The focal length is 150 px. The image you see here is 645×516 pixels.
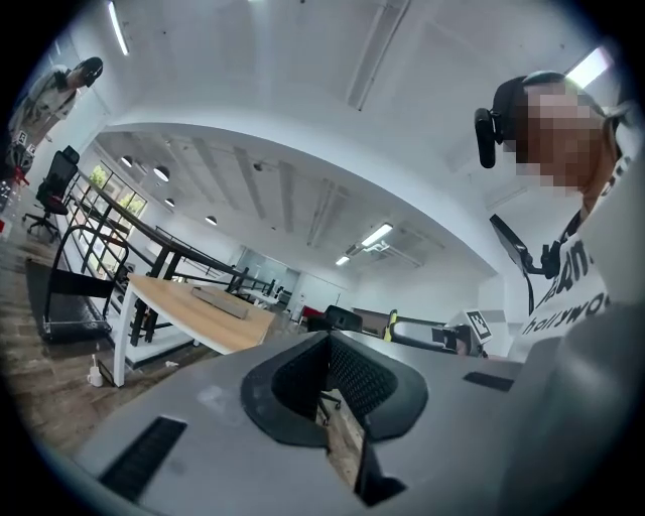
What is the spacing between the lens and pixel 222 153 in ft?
10.96

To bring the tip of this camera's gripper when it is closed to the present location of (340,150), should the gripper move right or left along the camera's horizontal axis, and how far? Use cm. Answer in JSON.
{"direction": "right", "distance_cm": 13.0}

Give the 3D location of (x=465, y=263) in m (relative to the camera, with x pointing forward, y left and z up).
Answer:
(2.318, -2.681, -0.117)

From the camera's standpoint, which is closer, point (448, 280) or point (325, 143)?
point (325, 143)

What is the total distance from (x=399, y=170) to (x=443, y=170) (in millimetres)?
884

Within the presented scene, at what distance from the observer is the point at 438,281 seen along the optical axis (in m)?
2.80

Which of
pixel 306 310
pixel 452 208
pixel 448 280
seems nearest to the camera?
pixel 452 208

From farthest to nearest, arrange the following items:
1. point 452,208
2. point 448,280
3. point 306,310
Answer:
1. point 306,310
2. point 448,280
3. point 452,208

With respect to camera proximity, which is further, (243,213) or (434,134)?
(243,213)

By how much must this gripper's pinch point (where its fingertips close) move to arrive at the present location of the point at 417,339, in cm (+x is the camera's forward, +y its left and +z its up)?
(6.0, -11.4, -5.5)

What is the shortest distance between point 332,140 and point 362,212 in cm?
254.7

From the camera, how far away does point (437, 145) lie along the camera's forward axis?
1558 mm

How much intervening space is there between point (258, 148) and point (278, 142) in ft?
0.88

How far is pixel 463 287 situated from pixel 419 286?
1.14 m

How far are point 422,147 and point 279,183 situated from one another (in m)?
3.54

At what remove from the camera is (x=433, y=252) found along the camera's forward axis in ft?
10.60

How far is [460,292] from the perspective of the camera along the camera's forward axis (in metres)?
2.21

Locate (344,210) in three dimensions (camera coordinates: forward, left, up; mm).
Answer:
(3897, -496, 1252)

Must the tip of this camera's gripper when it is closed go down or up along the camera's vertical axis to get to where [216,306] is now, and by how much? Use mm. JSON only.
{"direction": "down", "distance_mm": 283}

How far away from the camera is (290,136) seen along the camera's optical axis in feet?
3.89

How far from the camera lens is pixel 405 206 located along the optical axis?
1296 mm

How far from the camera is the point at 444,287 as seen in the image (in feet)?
8.48

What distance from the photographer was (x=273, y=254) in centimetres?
625.3

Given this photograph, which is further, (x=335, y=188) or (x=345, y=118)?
(x=335, y=188)

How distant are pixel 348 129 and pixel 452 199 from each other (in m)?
1.48

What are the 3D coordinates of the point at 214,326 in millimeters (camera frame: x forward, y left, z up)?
(624, 555, -343)

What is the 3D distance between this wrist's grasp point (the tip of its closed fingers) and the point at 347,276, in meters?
6.43
